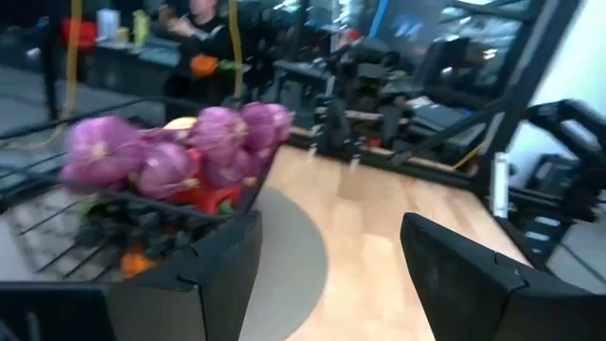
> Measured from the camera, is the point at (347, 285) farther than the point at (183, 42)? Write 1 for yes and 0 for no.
0
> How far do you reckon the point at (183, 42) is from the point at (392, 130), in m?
I get 2.149 m.
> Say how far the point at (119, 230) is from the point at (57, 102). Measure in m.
Roughly 2.944 m.
